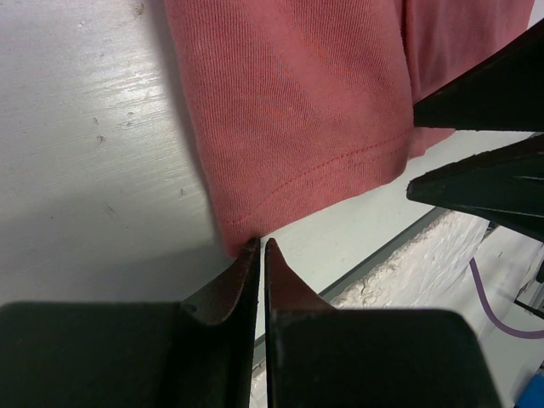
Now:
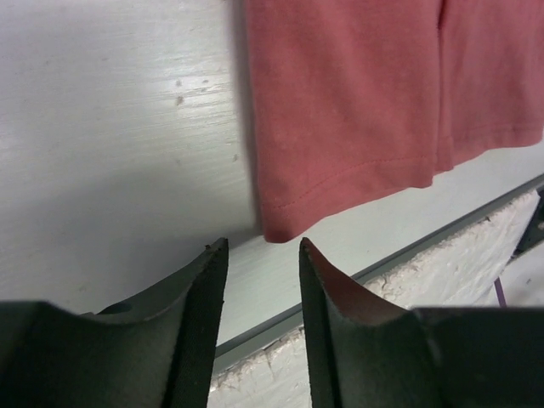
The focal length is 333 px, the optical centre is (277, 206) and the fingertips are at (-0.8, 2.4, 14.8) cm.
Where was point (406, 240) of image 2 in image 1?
[382, 239]
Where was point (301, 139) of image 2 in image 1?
[249, 145]
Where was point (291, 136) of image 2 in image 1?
[235, 143]
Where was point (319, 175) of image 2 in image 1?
[278, 180]
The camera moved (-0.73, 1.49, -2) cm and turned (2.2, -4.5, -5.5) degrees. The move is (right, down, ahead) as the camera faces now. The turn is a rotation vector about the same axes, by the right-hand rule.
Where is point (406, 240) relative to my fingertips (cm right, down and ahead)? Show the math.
In image 1: (382, 239)
Lens distortion: small
Corrected for the turn = (382, 239) rotated by (-2.2, 4.5, 5.5) degrees = (408, 265)
Shift in y = 265 - 240 = 25 px
Pixels from centre = 265 - 206 = 59 px
Depth = (focal length * move down - pixels from centre * move ahead) / shift = (333 * 1.49 - 59 * (-2)) / 25 = (496.17 - (-118)) / 25 = 614.17 / 25 = 24.6 cm
Right of the camera = (x - centre x) * depth / focal length = (406 - 277) * 24.6 / 333 = 9.5 cm
Down from the camera = (y - centre y) * depth / focal length = (240 - 206) * 24.6 / 333 = 2.5 cm
From the fingertips = (right, down, depth) - fingertips = (9.5, 2.5, 24.6) - (-0.8, 2.4, 14.8) = (10.3, 0.1, 9.8) cm
Between the fingers? no
